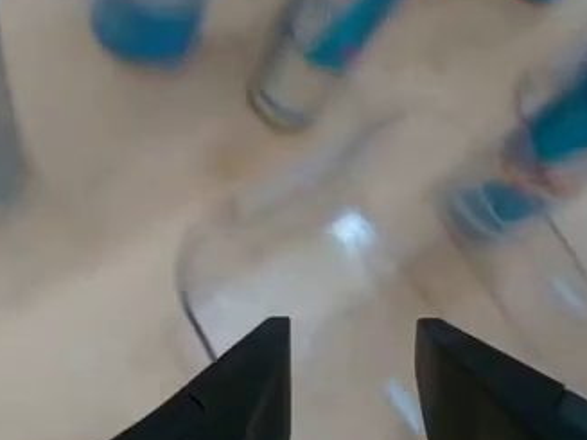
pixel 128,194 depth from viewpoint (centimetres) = 33.1
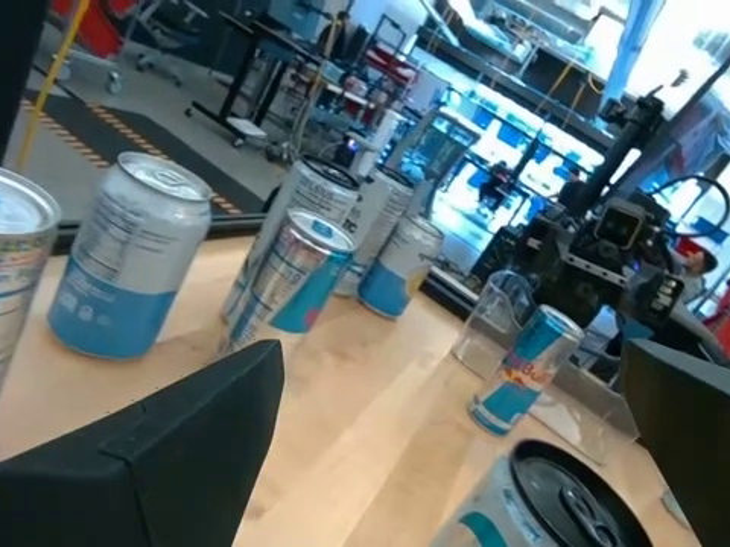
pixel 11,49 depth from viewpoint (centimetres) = 143.5
